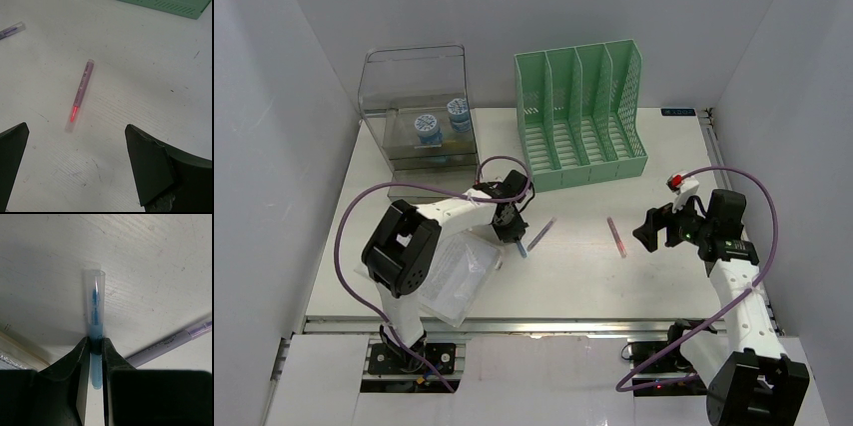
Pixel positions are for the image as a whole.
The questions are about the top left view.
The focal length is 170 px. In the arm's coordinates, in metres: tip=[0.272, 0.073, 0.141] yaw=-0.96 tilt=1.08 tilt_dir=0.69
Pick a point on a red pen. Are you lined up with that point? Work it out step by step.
Red pen: at (82, 91)
Spot straight below the gripper: (91, 133)
Gap right in the picture ≈ -0.012 m
Gap up in the picture ≈ 0.066 m
Picture right, in the arm's axes = (cos(yaw), sin(yaw)) = (cos(-0.96), sin(-0.96)) = (0.574, -0.819)
Picture up, in the arm's axes = (-sin(yaw), cos(yaw)) = (0.819, 0.574)
Move = gap right × picture right + gap up × picture up = -0.012 × (0.574, -0.819) + 0.066 × (0.819, 0.574) = (0.047, 0.048) m
New position = tip + move = (0.272, 0.073) + (0.047, 0.048) = (0.319, 0.121) m
Length of the move = √(0.047² + 0.048²) = 0.067 m
Lined up (within 0.02 m)? 0.067 ≥ 0.02, so no
